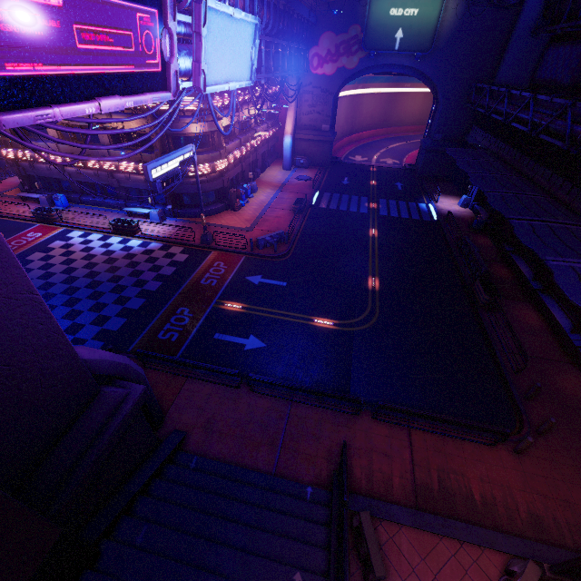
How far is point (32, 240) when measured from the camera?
76.1 ft

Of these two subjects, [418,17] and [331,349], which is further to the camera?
[418,17]

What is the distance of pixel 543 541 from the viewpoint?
9.36 metres

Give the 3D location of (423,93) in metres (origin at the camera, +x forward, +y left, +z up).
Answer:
(62.72, -28.71, 42.63)

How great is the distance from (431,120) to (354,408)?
40.9m

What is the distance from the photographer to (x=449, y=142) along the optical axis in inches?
1455

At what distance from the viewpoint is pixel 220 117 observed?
25.2 metres

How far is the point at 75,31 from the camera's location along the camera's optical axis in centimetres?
674

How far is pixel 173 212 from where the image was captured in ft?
87.2

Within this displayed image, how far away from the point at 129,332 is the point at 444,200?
33891mm

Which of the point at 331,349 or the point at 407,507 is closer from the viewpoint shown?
the point at 407,507

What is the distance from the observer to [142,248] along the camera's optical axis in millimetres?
22859

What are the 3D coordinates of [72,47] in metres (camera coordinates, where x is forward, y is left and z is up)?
(6.78, 5.09, 5.67)

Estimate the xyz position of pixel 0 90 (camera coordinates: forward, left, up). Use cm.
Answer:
(569, 568, 392)

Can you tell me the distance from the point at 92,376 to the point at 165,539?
4.82 m

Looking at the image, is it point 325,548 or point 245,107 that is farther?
point 245,107

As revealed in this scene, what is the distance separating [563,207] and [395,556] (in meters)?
20.1

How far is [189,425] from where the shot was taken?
11.9m

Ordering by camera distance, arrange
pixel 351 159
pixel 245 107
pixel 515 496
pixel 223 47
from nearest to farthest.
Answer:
pixel 515 496, pixel 223 47, pixel 245 107, pixel 351 159

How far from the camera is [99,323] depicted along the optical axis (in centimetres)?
1636

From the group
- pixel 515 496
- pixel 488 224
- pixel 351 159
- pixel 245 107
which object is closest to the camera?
pixel 515 496

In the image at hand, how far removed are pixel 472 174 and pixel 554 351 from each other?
529 inches

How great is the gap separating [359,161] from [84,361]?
4702 cm
